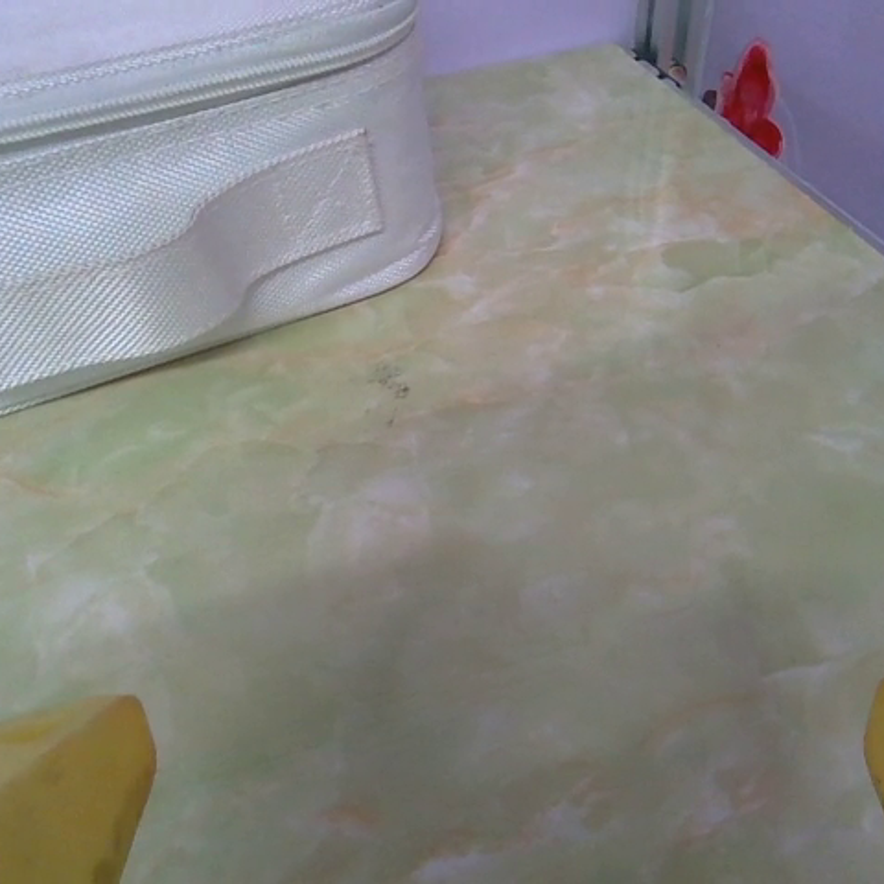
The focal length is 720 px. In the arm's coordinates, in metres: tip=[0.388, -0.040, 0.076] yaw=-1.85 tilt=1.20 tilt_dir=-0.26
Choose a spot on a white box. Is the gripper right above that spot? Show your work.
White box: pixel (140, 205)
Going straight down, the gripper lands at: (524, 855)
Offset right in the image ≈ -0.098 m
Offset up in the image ≈ 0.146 m
Image right, in the arm's axes = (cos(yaw), sin(yaw)) = (cos(-1.85), sin(-1.85)) = (-0.276, -0.961)
Image up, in the arm's axes = (-sin(yaw), cos(yaw)) = (0.961, -0.276)
Move = offset right * image right + offset up * image up = -0.098 * (-0.276, -0.961) + 0.146 * (0.961, -0.276) = (0.167, 0.054) m
New position = tip + move = (0.388, -0.040) + (0.167, 0.054) = (0.555, 0.014) m
Length of the move = sqrt(0.167^2 + 0.054^2) = 0.176 m
Lined up (within 0.02 m)? 0.176 >= 0.02, so no
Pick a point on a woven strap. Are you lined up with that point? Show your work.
Woven strap: pixel (277, 210)
Going straight down, the gripper lands at: (524, 855)
Offset right in the image ≈ -0.066 m
Offset up in the image ≈ 0.160 m
Image right, in the arm's axes = (cos(yaw), sin(yaw)) = (cos(-1.85), sin(-1.85)) = (-0.276, -0.961)
Image up, in the arm's axes = (-sin(yaw), cos(yaw)) = (0.961, -0.276)
Move = offset right * image right + offset up * image up = -0.066 * (-0.276, -0.961) + 0.160 * (0.961, -0.276) = (0.172, 0.019) m
New position = tip + move = (0.388, -0.040) + (0.172, 0.019) = (0.560, -0.021) m
Length of the move = sqrt(0.172^2 + 0.019^2) = 0.173 m
Lined up (within 0.02 m)? 0.173 >= 0.02, so no
